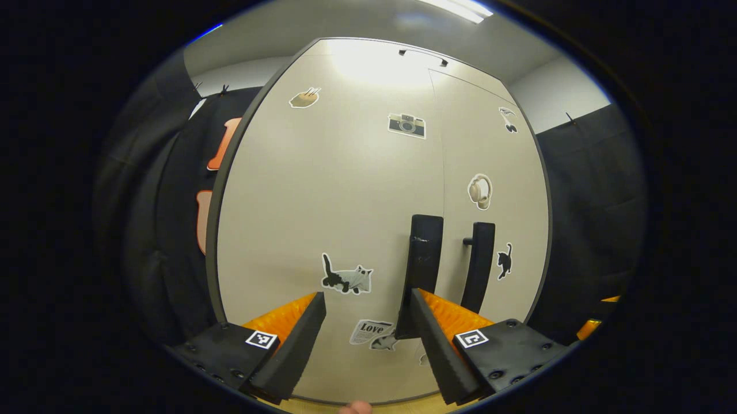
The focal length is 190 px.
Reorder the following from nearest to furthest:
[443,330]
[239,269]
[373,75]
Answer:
[443,330]
[239,269]
[373,75]

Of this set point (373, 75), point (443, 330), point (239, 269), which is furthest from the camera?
point (373, 75)

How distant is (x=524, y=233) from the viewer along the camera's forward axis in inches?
8.48

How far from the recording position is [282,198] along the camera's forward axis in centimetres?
18.6

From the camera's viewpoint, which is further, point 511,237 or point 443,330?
point 511,237

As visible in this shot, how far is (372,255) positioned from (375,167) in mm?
110

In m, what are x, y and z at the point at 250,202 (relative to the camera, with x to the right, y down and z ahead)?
(-0.134, -0.010, 0.180)

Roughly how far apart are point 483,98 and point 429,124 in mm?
204

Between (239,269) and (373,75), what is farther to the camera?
(373,75)

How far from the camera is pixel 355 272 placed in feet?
0.600

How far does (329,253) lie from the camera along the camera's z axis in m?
0.184

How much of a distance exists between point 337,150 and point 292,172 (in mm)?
59

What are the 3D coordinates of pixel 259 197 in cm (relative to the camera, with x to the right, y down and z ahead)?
(-12.1, -1.6, 18.3)

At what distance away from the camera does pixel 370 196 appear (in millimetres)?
198

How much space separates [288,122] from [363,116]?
0.100 m

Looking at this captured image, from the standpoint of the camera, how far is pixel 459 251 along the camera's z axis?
199mm

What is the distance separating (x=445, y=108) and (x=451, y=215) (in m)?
0.198

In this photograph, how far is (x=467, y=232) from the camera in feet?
0.670

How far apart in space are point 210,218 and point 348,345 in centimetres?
24.2

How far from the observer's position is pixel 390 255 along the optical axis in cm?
19.0

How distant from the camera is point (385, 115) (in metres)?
0.220

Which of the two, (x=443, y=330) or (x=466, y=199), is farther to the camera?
(x=466, y=199)

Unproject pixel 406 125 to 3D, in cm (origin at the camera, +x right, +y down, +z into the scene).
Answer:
(5.3, -12.9, 22.0)
